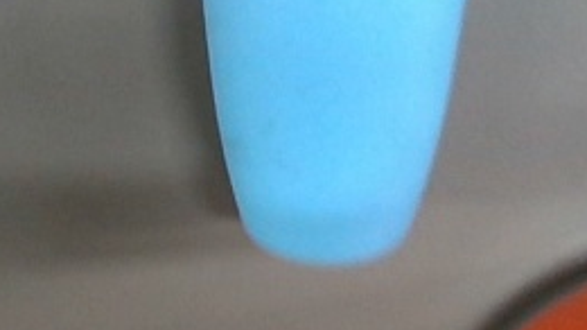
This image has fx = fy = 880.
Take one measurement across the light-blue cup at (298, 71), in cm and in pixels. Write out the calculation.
True size ≈ 6.7 cm
Endpoints: (211, 71), (452, 71)
Size in pixels = 452 − 211 = 241 px
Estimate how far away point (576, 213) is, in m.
0.311
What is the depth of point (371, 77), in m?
0.226
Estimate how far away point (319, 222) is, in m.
0.252
